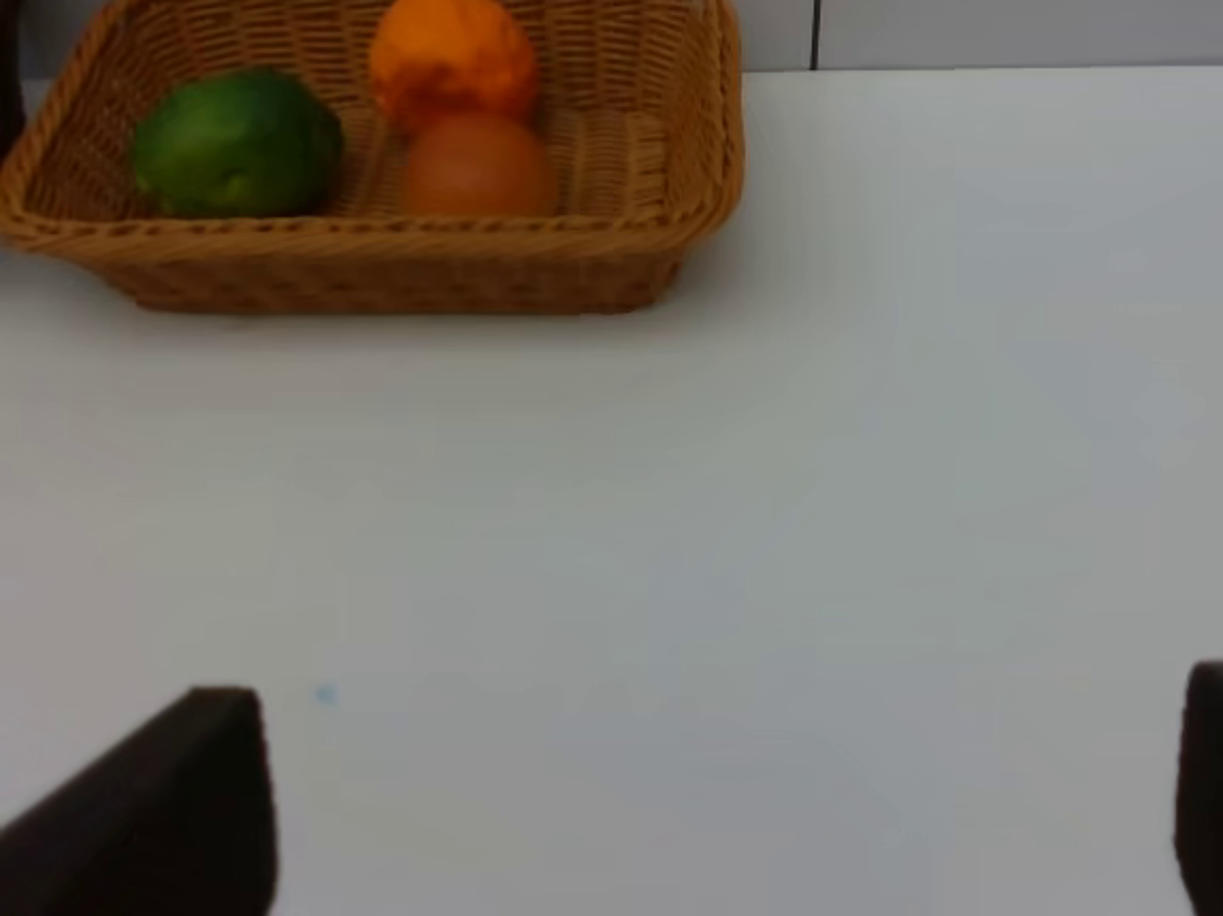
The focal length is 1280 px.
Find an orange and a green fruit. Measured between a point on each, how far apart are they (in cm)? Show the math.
Orange: pixel (452, 52), depth: about 56.0 cm
Green fruit: pixel (243, 143), depth: about 53.6 cm
Difference in the image plane: about 9.4 cm
Depth difference = 56.0 - 53.6 = 2.4 cm
Straight-line distance = sqrt(difference in the image plane^2 + depth difference^2) = sqrt(9.4^2 + 2.4^2) = 9.7 cm
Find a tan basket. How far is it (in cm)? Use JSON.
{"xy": [642, 118], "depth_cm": 63.7}
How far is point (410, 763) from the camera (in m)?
0.412
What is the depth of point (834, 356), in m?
0.534
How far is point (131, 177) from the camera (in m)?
0.588
